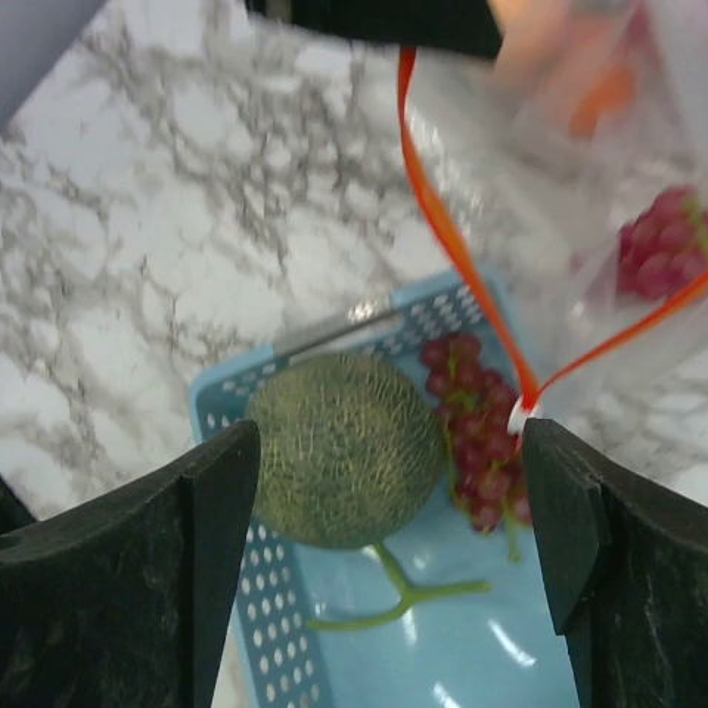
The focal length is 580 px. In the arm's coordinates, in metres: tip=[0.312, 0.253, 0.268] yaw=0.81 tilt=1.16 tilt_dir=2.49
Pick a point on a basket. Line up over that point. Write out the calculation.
Basket: at (471, 649)
Spot straight below the gripper: (490, 477)
Offset right in the image ≈ -0.021 m
Offset up in the image ≈ -0.106 m
Image right, in the arm's axes = (cos(yaw), sin(yaw)) = (cos(0.81), sin(0.81)) = (0.689, 0.724)
Image up, in the arm's axes = (-sin(yaw), cos(yaw)) = (-0.724, 0.689)
Move = offset right × image right + offset up × image up = -0.021 × (0.689, 0.724) + (-0.106) × (-0.724, 0.689) = (0.062, -0.088) m
Goal = tip + move = (0.312, 0.253) + (0.062, -0.088) = (0.374, 0.165) m
Distance to move = √(0.062² + (-0.088)²) = 0.108 m
Lined up to begin with (within 0.02 m)? 0.108 ≥ 0.02, so no
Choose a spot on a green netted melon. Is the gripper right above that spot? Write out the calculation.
Green netted melon: at (353, 450)
Spot straight below the gripper: (490, 477)
Offset right in the image ≈ -0.061 m
Offset up in the image ≈ 0.011 m
Image right, in the arm's axes = (cos(yaw), sin(yaw)) = (cos(0.81), sin(0.81)) = (0.689, 0.724)
Image up, in the arm's axes = (-sin(yaw), cos(yaw)) = (-0.724, 0.689)
Move = offset right × image right + offset up × image up = -0.061 × (0.689, 0.724) + 0.011 × (-0.724, 0.689) = (-0.050, -0.037) m
Goal = tip + move = (0.312, 0.253) + (-0.050, -0.037) = (0.262, 0.216) m
Distance to move = √((-0.050)² + (-0.037)²) = 0.062 m
Lined up (within 0.02 m)? 0.062 ≥ 0.02, so no
